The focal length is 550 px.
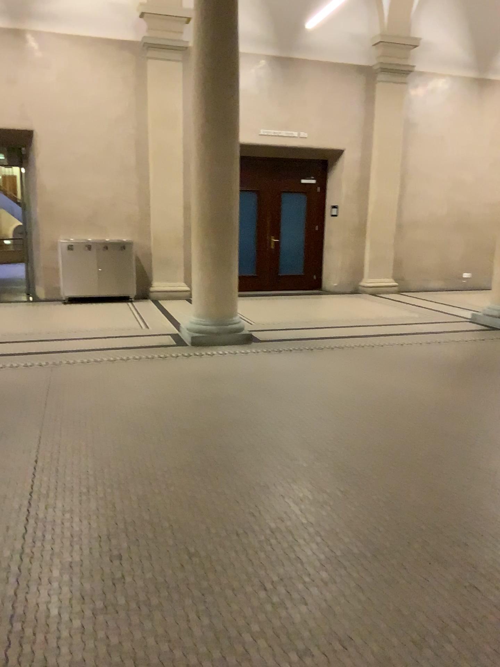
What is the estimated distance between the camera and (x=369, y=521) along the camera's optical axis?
8.50ft

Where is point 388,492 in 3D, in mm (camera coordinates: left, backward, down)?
(-721, -2873, 861)

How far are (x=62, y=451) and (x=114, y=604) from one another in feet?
4.80

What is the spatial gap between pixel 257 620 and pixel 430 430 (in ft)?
7.16

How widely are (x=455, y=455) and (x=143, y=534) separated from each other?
192cm

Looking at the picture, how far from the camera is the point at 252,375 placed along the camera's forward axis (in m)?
4.95

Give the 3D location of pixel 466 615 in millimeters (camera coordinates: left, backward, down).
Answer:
(-778, -1987, 1034)

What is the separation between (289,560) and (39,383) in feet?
10.1

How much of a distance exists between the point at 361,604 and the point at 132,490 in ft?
4.29

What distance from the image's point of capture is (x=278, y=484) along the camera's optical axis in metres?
2.94

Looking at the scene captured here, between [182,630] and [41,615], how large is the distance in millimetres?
503

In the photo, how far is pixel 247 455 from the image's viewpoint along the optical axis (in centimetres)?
327

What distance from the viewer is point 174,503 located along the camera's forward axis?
8.92 feet

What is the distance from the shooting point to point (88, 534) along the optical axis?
244cm

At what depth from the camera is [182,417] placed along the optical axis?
3.89 meters

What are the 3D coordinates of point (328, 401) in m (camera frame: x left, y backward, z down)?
(-0.62, -4.31, 0.58)

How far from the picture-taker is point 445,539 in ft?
8.03

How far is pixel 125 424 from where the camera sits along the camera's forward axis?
372cm
